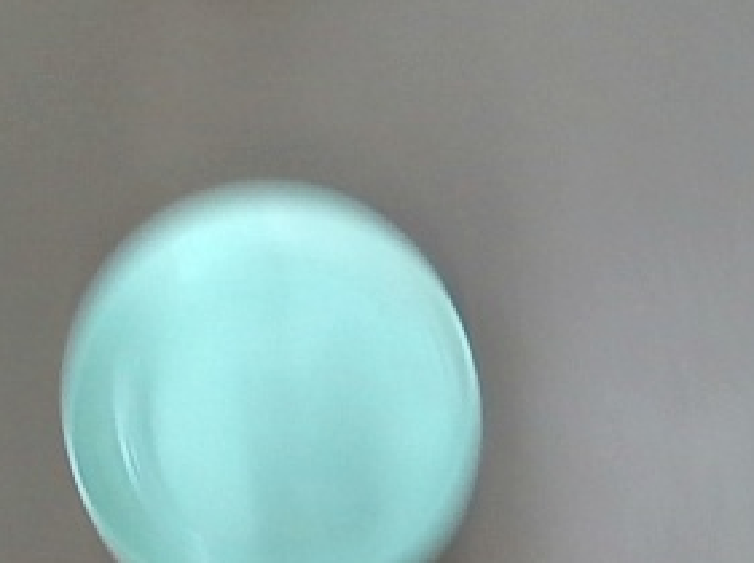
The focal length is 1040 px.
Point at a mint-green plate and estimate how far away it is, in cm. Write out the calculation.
Position in the image: (272, 416)
Edges: (68, 453), (472, 363)
Apparent size = sqrt((472 - 68)**2 + (453 - 363)**2) = 414 px
Actual size ~ 19.7 cm
Depth = focal length * actual size / apparent size = 1040 * 19.7 / 414 = 49.5 cm
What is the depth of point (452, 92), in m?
0.497
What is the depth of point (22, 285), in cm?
52.8
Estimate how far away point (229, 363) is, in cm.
50.3
